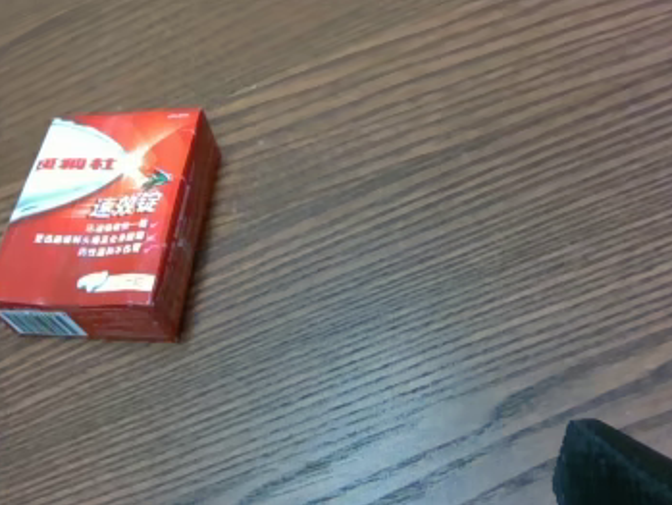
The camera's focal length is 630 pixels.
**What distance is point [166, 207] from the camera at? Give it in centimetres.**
Roughly 21.6cm

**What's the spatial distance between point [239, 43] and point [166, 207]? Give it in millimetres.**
Roughly 120mm

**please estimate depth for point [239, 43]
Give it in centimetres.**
Roughly 29.8cm

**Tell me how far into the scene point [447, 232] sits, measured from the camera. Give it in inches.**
Roughly 8.9in

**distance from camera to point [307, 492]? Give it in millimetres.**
Roughly 189mm

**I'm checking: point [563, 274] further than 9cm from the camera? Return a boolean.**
True

